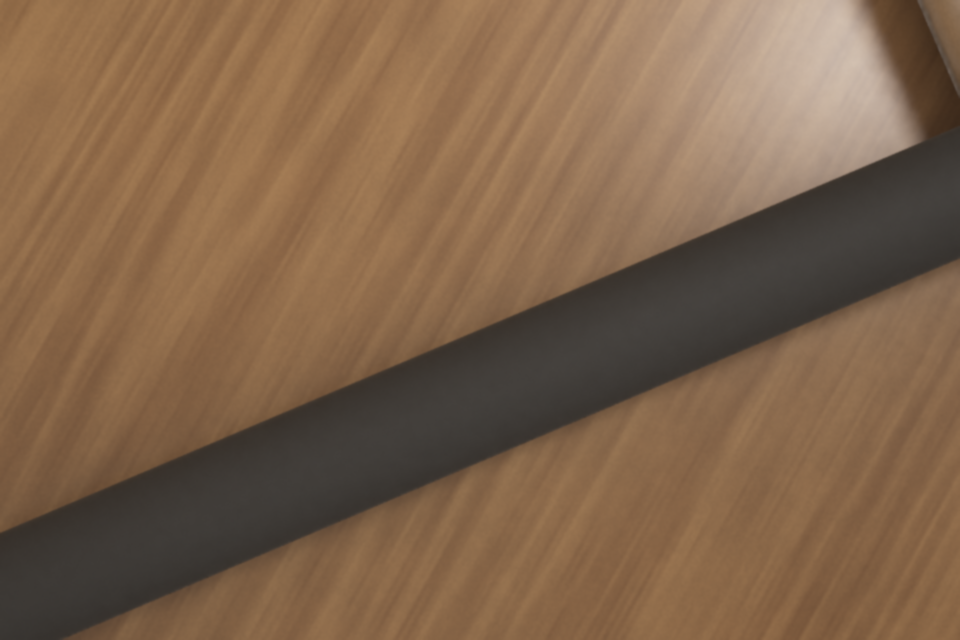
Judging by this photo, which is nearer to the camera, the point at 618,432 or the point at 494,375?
the point at 494,375

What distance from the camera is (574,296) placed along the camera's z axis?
0.206m

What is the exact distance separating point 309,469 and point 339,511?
0.45 inches

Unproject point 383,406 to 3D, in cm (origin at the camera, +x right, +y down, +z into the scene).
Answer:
(-1.9, 1.7, 20.1)

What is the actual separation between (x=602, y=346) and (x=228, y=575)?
0.316ft

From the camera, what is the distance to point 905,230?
19.9 centimetres

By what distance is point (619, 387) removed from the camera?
7.98 inches

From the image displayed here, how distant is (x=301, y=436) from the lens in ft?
0.660

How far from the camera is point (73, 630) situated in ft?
0.674

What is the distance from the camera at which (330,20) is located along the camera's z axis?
226 millimetres

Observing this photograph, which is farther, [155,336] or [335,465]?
[155,336]

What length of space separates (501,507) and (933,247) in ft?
0.336

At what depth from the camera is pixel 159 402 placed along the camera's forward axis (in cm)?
22.5

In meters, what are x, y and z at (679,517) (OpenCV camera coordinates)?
(0.043, 0.043, 0.224)

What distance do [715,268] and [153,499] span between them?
0.387 feet

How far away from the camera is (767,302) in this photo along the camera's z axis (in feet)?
0.656

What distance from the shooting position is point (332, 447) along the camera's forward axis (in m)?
0.199

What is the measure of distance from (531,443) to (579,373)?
31mm

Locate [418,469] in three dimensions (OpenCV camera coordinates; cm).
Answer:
(-1.2, 2.9, 20.2)

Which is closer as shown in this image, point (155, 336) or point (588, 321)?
point (588, 321)

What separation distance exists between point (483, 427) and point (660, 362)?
0.120 ft
